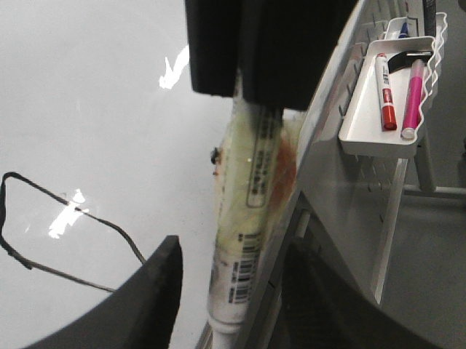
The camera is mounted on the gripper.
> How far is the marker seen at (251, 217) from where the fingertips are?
1.8cm
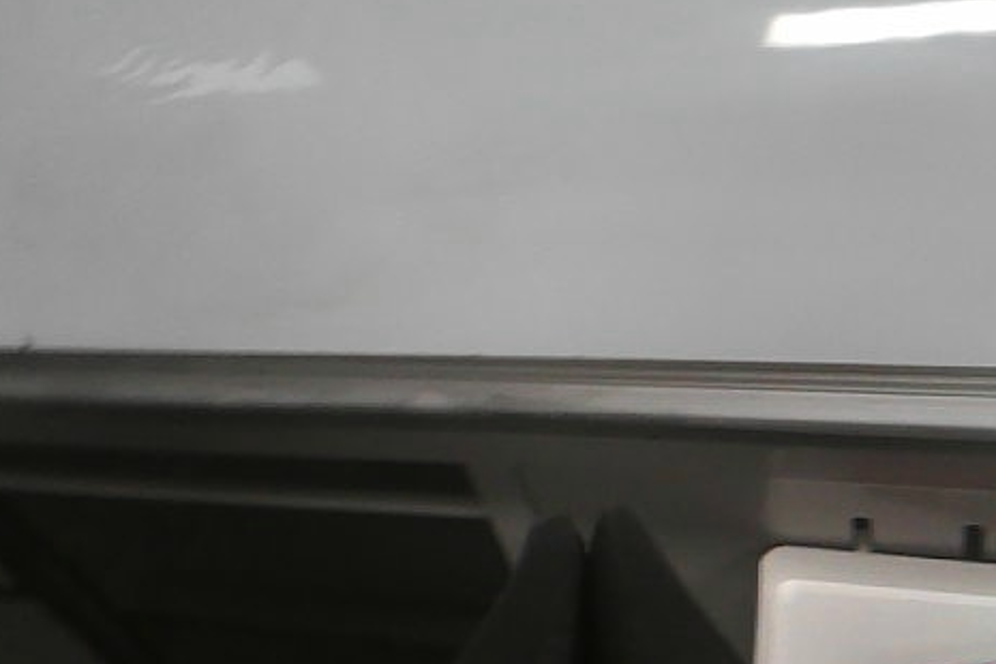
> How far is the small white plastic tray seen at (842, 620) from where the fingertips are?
32.4cm
